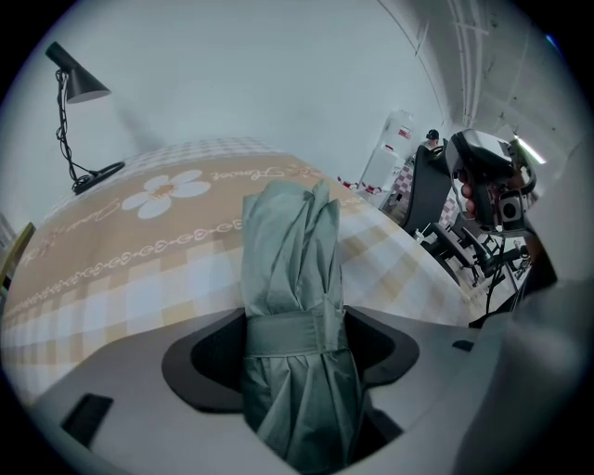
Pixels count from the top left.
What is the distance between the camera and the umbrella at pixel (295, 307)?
77 millimeters.
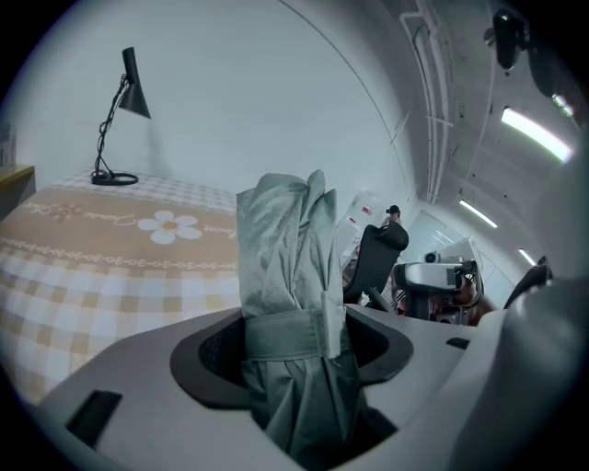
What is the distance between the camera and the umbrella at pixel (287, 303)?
91 millimeters.
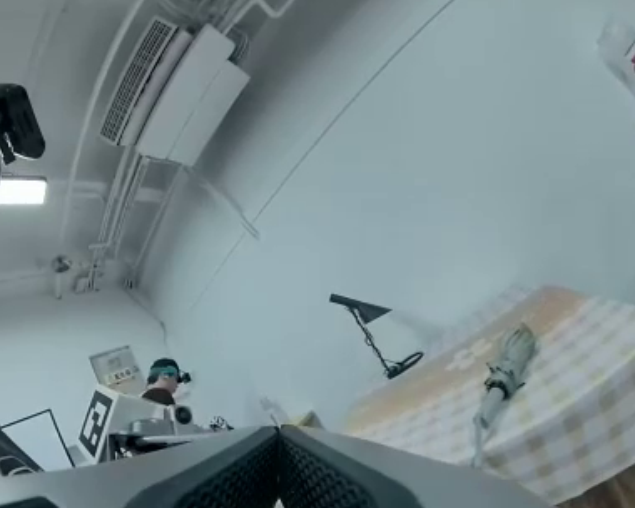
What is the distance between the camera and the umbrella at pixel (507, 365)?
446 millimeters.
